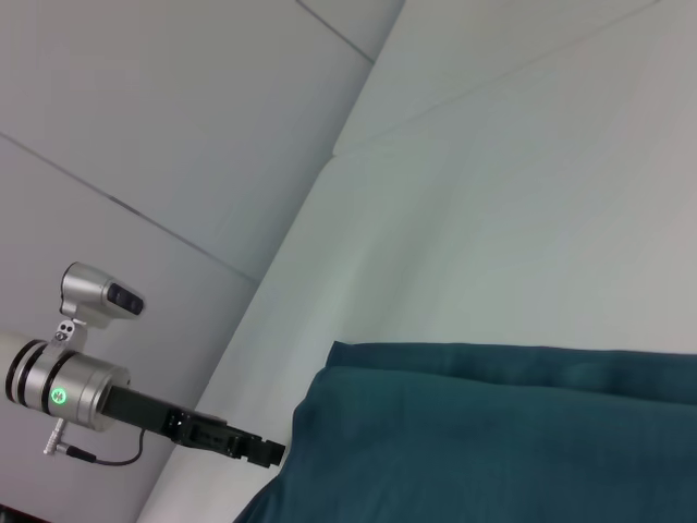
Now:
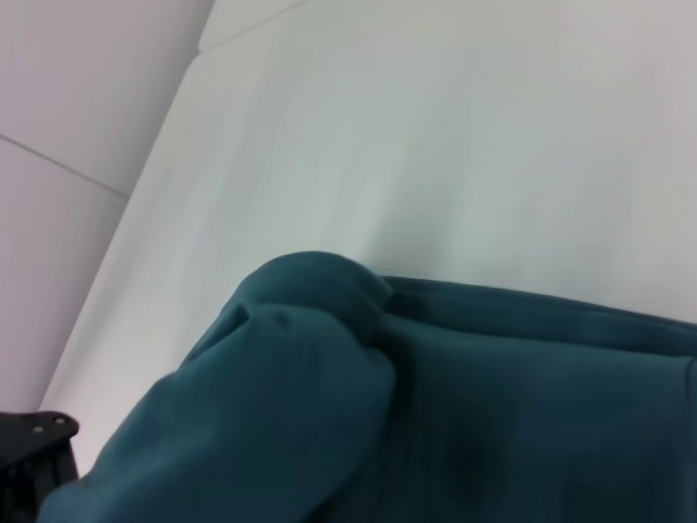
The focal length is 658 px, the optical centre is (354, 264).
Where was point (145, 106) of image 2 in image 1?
[282, 200]
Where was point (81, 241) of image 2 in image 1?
[215, 319]
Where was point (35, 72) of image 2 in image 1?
[192, 167]
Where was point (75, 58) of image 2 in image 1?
[227, 156]
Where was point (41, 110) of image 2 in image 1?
[194, 201]
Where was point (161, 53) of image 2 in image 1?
[300, 154]
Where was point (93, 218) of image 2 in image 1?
[227, 299]
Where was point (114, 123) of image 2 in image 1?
[254, 214]
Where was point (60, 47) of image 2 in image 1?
[215, 147]
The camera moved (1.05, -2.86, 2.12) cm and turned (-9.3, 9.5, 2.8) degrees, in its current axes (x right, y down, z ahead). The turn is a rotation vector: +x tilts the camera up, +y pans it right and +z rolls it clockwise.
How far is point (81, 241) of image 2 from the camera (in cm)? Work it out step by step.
Match in image 1: (215, 319)
Lens distortion: small
With the camera's turn undone = (215, 319) rotated by (9.3, -9.5, -2.8) degrees = (96, 222)
Shift in y = 222 − 241 = -19 px
Pixels from centre = 222 − 264 = -42 px
Depth = (focal length × move down − pixels from centre × move ahead) ÷ shift = (658 × (-2.86) − (-42) × 2.12) ÷ (-19) = (-1881.88 − (-89.04)) ÷ (-19) = -1792.84 ÷ (-19) = 94.4 cm
